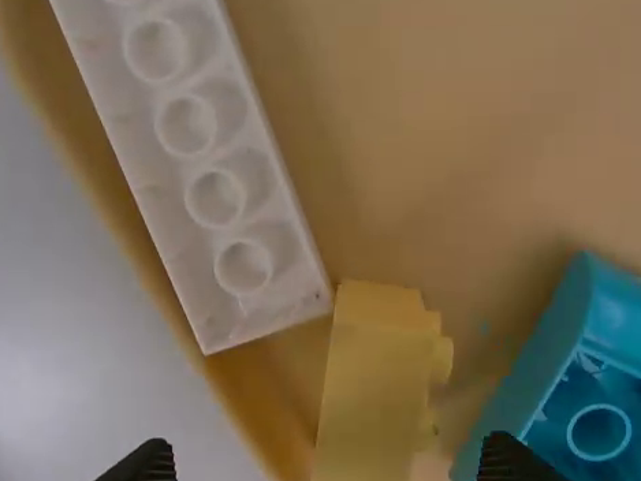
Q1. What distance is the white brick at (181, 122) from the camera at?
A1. 11.7 cm

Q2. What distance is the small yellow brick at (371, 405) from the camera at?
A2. 10.5 cm

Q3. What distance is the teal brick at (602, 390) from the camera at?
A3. 10.9 cm

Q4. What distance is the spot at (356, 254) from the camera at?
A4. 12.9 cm

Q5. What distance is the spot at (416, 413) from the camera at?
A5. 10.5 cm

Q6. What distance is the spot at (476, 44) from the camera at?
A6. 12.0 cm

